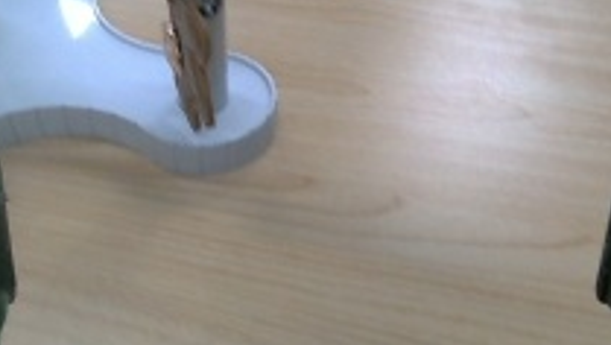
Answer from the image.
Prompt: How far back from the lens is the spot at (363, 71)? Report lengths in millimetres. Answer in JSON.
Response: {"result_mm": 286}

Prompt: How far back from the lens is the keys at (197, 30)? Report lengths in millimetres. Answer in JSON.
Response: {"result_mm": 210}

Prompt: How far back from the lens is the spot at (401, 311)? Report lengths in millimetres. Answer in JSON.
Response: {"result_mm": 204}

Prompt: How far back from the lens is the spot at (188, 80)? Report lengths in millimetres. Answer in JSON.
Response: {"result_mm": 224}

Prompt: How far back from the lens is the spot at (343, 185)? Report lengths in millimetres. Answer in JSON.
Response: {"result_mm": 239}

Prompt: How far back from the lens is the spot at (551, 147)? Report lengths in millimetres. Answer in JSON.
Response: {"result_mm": 259}

